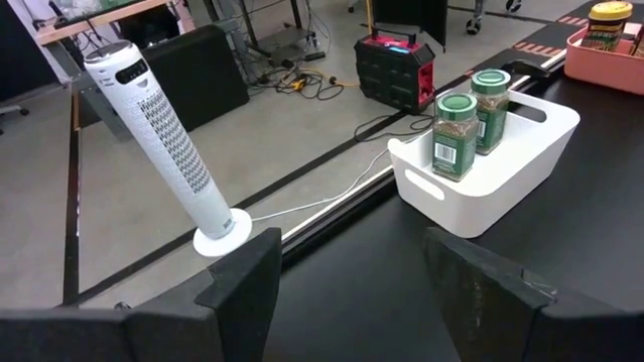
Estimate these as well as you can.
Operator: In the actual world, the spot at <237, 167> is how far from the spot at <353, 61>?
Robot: 1.455 metres
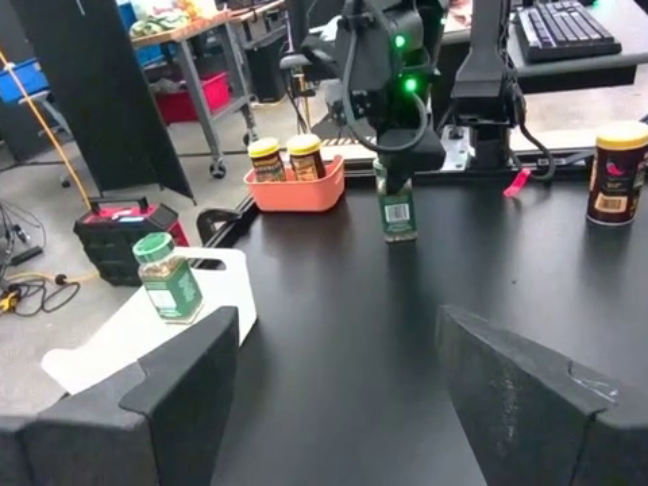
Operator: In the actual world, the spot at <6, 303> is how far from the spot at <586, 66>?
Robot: 2.674 metres
